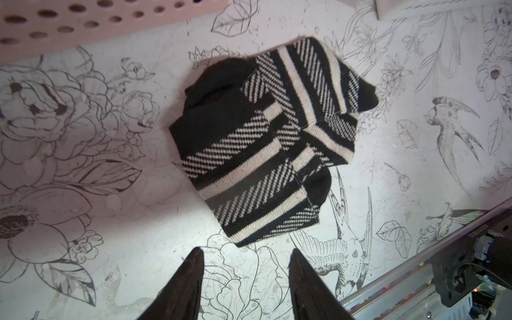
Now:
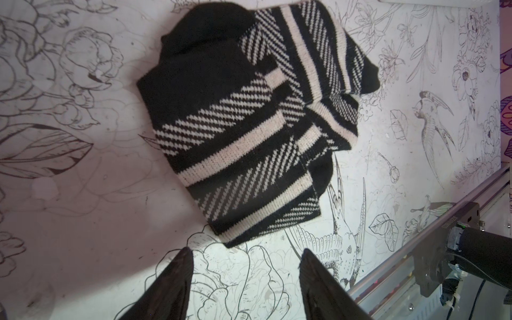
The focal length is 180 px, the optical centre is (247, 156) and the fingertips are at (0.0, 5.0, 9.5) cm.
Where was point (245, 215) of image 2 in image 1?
[250, 222]
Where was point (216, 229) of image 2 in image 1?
[227, 232]
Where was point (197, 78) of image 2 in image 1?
[210, 122]
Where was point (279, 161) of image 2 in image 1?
[276, 178]
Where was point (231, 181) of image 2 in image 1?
[237, 195]
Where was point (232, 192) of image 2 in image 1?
[239, 204]
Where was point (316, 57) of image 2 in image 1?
[310, 88]
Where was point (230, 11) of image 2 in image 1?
[233, 66]
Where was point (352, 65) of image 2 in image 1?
[347, 88]
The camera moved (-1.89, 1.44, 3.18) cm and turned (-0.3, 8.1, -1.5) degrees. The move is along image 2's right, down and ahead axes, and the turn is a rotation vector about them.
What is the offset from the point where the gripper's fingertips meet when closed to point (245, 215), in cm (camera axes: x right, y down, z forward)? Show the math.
Match in image 1: (250, 222)
Lens distortion: small
Corrected for the turn = (250, 222) rotated by (0.3, -8.1, 1.5) degrees = (223, 221)
Shift in x = 223 - 245 = -22 px
Pixels from centre = 223 - 247 = -24 px
Depth = (focal length * move right - pixels from centre * move ahead) / shift = (180 * (-1.89) - (-24) * 3.18) / (-22) = (-340.2 - (-76.32)) / (-22) = -263.88 / (-22) = 12.0 cm
Right of the camera ≈ -0.1 cm
Down from the camera ≈ 3.7 cm
From the fingertips = (right, down, depth) - fingertips = (-0.1, 3.7, 12.0) - (0.0, 5.0, 9.5) = (-0.1, -1.3, 2.5) cm
Between the fingers? no
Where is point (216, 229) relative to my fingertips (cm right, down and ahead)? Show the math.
Match in image 1: (227, 232)
Lens distortion: small
Corrected for the turn = (227, 232) rotated by (0.3, -8.1, 1.5) degrees = (199, 232)
Shift in x = 199 - 216 = -17 px
Pixels from centre = 199 - 247 = -48 px
Depth = (focal length * move right - pixels from centre * move ahead) / shift = (180 * (-1.89) - (-48) * 3.18) / (-17) = (-340.2 - (-152.64)) / (-17) = -187.56 / (-17) = 11.0 cm
Right of the camera ≈ -1.9 cm
Down from the camera ≈ 4.2 cm
From the fingertips = (right, down, depth) - fingertips = (-1.9, 4.2, 11.0) - (0.0, 5.0, 9.5) = (-1.9, -0.8, 1.5) cm
Between the fingers? no
